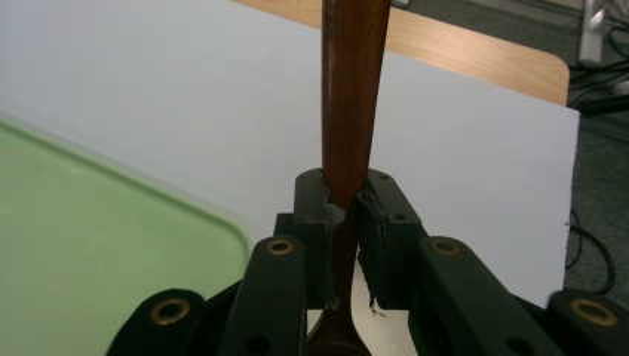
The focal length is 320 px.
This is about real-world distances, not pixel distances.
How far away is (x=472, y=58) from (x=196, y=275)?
36.8 cm

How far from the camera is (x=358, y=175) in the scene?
3.71 inches

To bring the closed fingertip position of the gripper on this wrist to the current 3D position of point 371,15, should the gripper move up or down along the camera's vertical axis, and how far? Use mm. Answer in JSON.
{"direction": "up", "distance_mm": 43}

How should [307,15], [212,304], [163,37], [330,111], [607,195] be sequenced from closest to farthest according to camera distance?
1. [212,304]
2. [330,111]
3. [163,37]
4. [307,15]
5. [607,195]

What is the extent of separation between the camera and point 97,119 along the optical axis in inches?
11.69

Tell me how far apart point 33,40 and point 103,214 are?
23.7 centimetres

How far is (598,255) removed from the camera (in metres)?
0.995

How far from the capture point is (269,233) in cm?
25.2

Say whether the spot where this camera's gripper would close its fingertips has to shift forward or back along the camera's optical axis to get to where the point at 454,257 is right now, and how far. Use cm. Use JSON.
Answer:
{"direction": "back", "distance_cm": 4.3}

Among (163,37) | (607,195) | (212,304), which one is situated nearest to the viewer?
(212,304)

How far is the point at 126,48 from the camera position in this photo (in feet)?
1.117

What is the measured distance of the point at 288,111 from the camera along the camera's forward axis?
306 mm

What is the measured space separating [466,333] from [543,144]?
314 mm

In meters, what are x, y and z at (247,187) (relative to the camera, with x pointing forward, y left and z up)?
(0.270, 0.056, -0.008)

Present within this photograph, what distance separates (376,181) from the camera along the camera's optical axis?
9.9cm

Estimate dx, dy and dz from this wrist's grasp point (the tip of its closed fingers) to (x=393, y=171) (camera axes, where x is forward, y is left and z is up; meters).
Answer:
(0.167, -0.060, 0.012)

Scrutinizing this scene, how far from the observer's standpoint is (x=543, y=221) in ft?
0.864

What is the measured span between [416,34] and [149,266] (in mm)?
373

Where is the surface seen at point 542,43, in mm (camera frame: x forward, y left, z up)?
(1431, -1021, 599)

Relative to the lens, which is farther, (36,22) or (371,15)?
(36,22)

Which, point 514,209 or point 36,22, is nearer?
point 514,209

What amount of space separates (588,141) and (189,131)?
143.7 cm

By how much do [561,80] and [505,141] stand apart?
144mm

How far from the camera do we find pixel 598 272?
972mm

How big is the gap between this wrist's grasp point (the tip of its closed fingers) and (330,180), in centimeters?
1.8

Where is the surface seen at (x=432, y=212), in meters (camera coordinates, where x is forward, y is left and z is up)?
(0.263, -0.097, -0.029)

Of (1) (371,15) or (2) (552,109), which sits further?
(2) (552,109)
